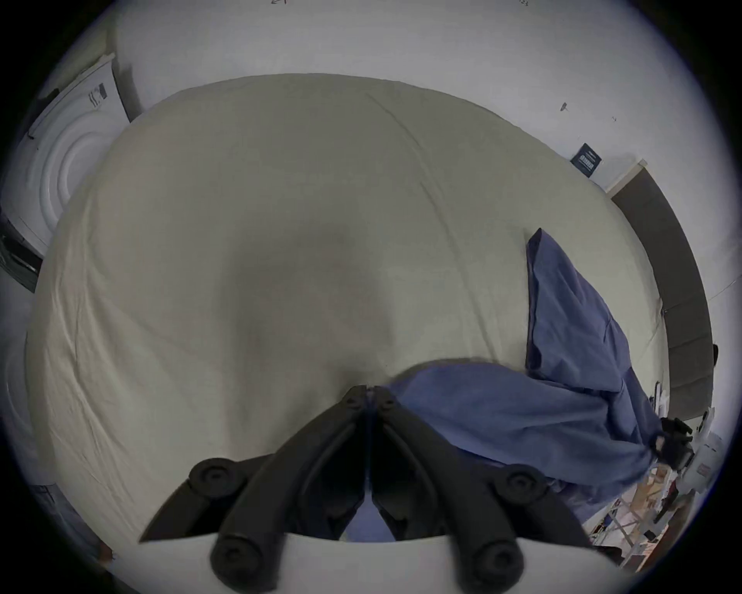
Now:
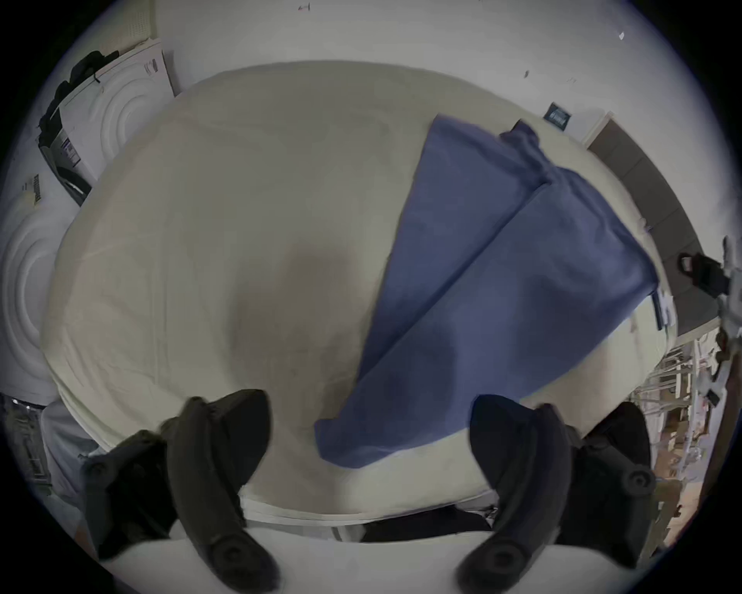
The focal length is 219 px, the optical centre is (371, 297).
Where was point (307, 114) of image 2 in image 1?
[185, 304]
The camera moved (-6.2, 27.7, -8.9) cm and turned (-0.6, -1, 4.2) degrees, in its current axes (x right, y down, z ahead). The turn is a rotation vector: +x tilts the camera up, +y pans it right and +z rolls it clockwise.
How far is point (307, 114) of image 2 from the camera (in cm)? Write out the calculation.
In image 1: (185, 304)
Lens distortion: too large to triangulate
Estimated depth ≈ 23.4 cm
